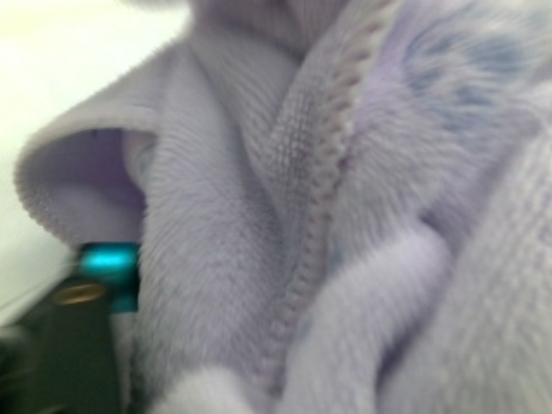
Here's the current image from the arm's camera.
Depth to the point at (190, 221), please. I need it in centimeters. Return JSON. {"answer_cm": 7.1}
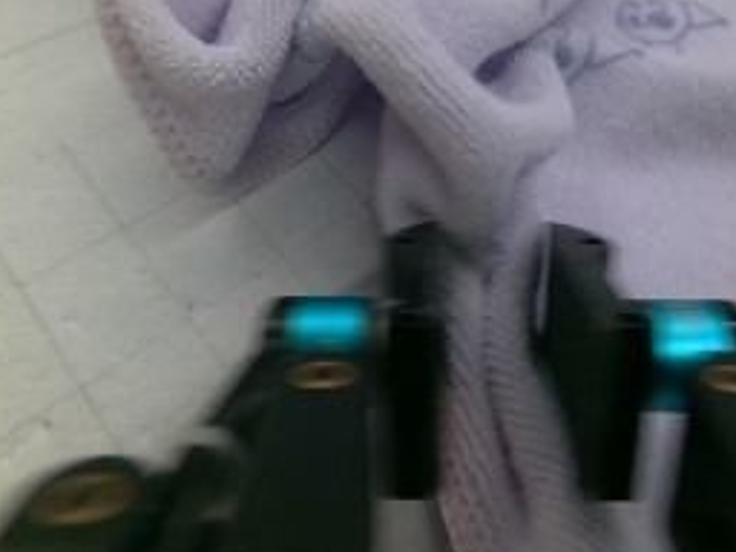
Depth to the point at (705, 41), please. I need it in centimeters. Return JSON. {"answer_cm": 14.7}
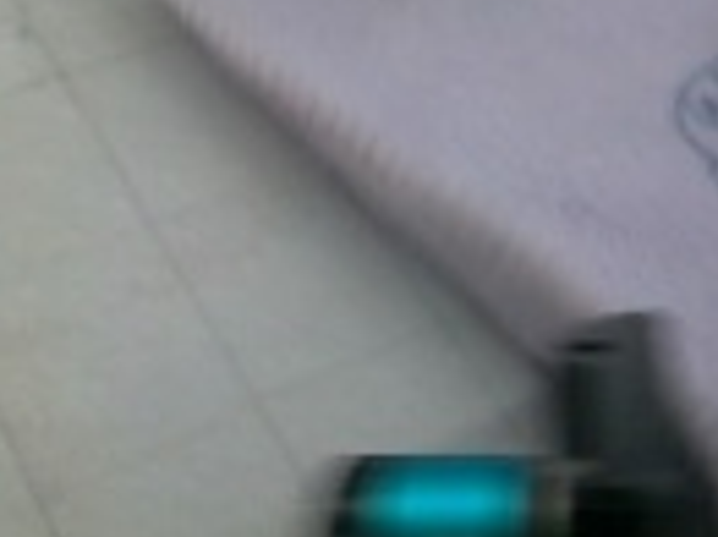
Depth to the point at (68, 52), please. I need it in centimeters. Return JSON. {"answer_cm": 14.4}
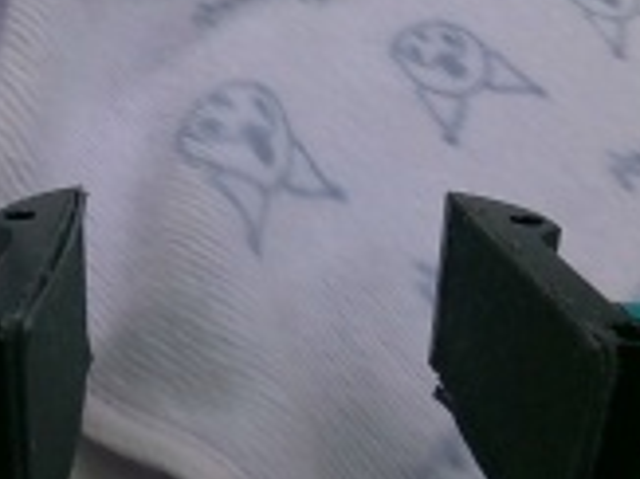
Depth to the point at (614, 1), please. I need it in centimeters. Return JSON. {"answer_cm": 20.0}
